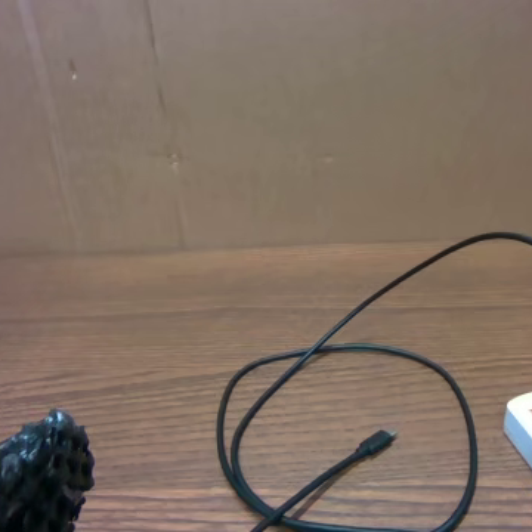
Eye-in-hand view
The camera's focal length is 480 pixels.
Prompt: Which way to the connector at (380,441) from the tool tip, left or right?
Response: right

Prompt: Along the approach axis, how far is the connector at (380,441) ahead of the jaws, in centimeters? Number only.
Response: 17.3

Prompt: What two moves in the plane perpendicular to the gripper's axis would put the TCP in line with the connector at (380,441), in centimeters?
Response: right by 3.4, down by 17.2

